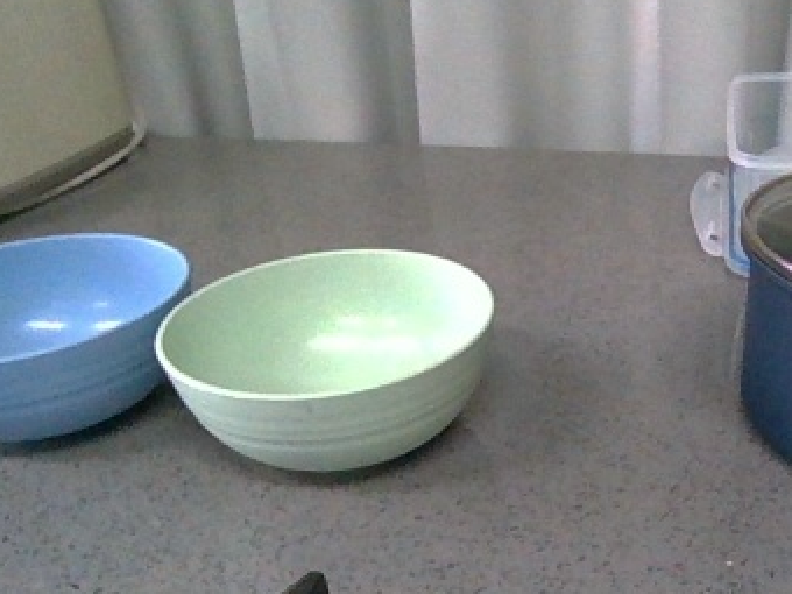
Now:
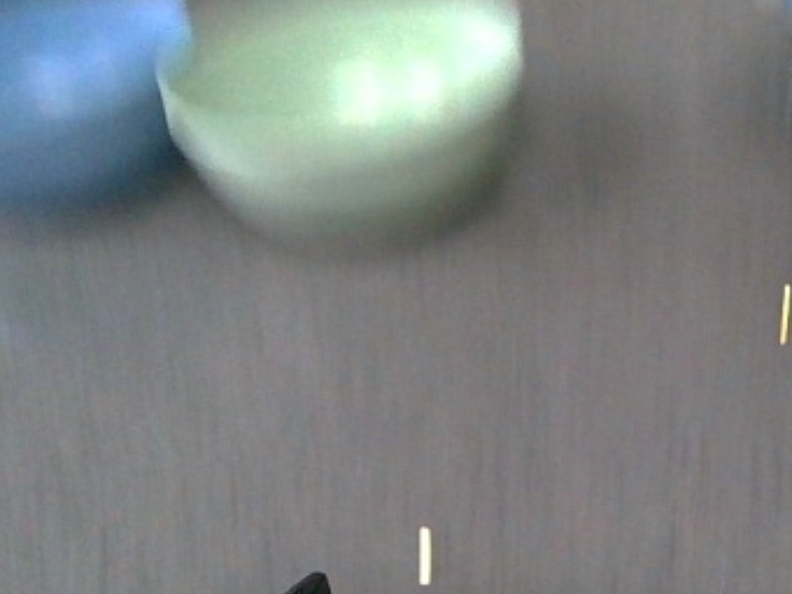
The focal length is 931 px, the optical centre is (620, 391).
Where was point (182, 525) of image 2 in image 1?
out of view
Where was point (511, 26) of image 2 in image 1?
[485, 292]
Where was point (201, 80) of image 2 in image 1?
[195, 326]
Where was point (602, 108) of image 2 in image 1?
[563, 364]
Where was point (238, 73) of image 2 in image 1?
[229, 321]
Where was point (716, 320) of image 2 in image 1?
[666, 564]
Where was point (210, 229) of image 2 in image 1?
[185, 462]
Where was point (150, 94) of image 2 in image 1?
[144, 337]
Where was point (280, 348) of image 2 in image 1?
[244, 580]
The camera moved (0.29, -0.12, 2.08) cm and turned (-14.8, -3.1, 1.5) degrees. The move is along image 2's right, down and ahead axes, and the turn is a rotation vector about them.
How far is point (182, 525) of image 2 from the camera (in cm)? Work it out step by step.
In image 1: out of view, so can't triangulate
Depth by eye ~ 26.0 cm
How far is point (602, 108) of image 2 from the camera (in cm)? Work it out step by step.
In image 1: (563, 364)
Lens distortion: small
With the camera's turn undone = (563, 364) rotated by (14.8, 3.1, -1.5) degrees = (608, 117)
Shift in y = 117 - 108 = 9 px, too small to triangulate
Depth by eye ~ 42.1 cm
